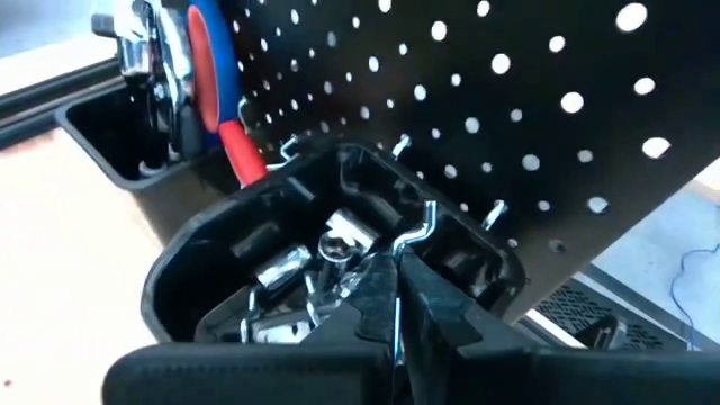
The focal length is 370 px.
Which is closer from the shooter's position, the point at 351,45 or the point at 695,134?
the point at 695,134

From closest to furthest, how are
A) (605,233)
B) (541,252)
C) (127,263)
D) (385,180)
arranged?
(605,233) < (541,252) < (385,180) < (127,263)

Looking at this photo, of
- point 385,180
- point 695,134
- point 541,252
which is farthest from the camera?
point 385,180

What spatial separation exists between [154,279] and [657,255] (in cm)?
177.3

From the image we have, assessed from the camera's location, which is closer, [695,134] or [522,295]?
[695,134]

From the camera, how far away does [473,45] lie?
0.122 metres

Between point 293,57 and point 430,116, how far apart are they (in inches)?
3.35

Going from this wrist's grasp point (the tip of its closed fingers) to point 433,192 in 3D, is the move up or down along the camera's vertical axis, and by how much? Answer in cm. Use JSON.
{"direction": "up", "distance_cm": 2.3}

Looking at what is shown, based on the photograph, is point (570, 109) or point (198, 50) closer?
point (570, 109)

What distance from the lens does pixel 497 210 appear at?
5.72 inches

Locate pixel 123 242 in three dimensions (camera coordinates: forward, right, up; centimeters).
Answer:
(37.2, -24.6, -4.0)

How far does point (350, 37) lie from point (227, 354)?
0.149 metres

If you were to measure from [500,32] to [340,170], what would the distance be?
86mm

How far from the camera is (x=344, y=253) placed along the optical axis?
162 mm

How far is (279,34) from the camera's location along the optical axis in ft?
0.609

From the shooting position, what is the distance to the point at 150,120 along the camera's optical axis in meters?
0.239

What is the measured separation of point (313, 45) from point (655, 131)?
140 millimetres

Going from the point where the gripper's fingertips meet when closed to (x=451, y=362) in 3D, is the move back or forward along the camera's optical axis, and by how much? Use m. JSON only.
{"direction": "back", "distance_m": 0.049}

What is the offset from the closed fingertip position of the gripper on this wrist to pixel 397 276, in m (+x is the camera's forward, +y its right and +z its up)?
(-0.021, -0.002, 0.001)

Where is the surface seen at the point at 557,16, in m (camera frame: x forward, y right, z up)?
(0.103, 0.056, 0.054)

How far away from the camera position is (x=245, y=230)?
0.144m

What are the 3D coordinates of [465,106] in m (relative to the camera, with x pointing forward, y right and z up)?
(0.135, 0.039, 0.036)

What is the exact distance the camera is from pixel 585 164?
0.116 meters

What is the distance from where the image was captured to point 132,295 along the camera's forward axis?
34.0 centimetres

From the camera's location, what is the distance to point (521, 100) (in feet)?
0.394

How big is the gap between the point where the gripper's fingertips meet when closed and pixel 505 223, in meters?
0.063

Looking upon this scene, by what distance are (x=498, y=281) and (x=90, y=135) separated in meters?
0.261
